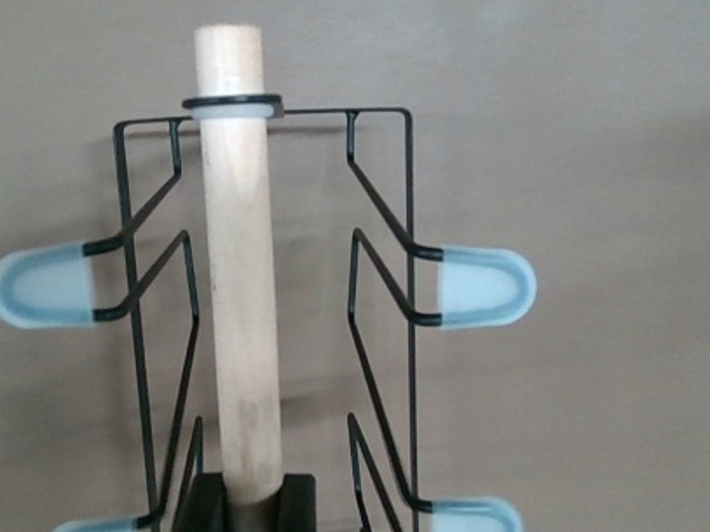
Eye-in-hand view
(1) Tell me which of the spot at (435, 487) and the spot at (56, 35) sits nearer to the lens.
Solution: Between the spot at (435, 487) and the spot at (56, 35), the one more in the foreground is the spot at (56, 35).
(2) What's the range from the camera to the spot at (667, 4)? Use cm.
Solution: The estimated depth of the spot at (667, 4) from the camera is 38.1 centimeters.
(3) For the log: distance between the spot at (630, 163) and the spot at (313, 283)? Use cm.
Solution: The 3D distance between the spot at (630, 163) and the spot at (313, 283) comes to 19.3 centimeters.
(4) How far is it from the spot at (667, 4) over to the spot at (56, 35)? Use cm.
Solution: The spot at (667, 4) and the spot at (56, 35) are 32.4 centimeters apart.
